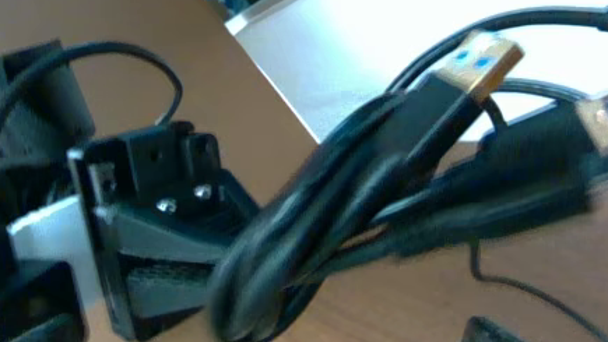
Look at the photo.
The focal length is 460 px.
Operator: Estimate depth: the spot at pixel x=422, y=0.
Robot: 0.682 m
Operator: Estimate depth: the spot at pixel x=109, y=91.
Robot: 0.942 m
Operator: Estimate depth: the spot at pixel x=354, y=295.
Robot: 0.707 m
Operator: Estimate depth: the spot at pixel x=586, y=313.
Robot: 0.484 m
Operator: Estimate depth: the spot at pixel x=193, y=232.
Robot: 0.184 m
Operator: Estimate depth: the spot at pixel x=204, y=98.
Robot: 1.053 m
